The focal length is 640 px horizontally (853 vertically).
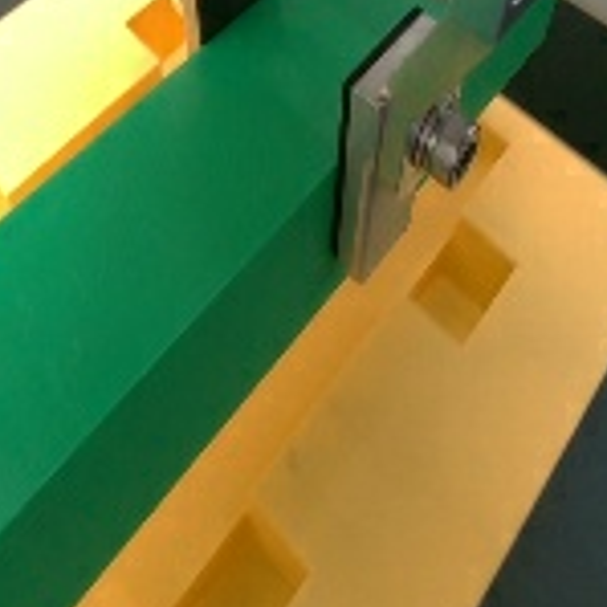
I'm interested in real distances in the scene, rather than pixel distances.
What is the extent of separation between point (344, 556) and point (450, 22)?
0.339 feet

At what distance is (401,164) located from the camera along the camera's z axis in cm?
11.6

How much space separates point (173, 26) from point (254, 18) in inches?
5.54

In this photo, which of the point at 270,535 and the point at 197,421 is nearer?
the point at 197,421

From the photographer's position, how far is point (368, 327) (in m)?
0.208

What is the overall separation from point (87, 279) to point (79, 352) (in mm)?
11

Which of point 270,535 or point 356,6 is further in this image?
point 270,535

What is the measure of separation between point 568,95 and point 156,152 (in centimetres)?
23.3

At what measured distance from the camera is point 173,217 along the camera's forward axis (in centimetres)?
11.1

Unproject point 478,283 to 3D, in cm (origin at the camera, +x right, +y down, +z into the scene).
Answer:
(6.1, -0.5, 22.7)

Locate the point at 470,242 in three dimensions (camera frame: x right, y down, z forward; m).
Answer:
(0.057, -0.016, 0.221)

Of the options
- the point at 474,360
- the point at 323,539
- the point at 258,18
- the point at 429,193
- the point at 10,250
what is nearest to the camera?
the point at 10,250

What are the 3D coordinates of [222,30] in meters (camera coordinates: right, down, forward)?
(-0.017, -0.044, 0.134)

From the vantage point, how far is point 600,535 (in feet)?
0.761

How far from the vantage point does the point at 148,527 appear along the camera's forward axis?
17.4cm

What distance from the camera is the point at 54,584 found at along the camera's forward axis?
102 mm

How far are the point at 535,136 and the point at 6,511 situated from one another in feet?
0.676

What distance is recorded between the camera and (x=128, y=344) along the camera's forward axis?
99mm

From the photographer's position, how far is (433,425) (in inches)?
7.23

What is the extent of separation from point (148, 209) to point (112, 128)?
0.057 ft

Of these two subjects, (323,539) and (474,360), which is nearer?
(323,539)

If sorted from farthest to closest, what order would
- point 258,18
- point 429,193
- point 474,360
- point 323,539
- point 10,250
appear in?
point 429,193, point 474,360, point 323,539, point 258,18, point 10,250

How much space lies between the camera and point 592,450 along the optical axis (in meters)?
0.246
